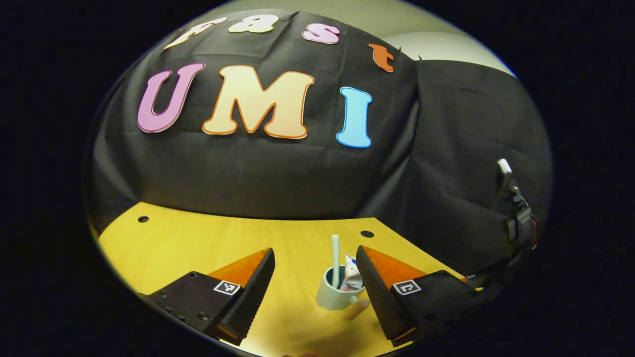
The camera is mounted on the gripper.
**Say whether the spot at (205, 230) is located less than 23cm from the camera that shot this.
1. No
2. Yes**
1

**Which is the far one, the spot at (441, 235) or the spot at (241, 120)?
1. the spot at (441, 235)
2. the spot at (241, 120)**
1

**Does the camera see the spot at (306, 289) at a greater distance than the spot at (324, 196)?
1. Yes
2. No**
2

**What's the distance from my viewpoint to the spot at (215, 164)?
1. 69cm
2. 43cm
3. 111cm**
2

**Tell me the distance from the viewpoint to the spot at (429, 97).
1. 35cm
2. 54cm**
2

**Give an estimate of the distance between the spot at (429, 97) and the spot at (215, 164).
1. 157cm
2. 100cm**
2

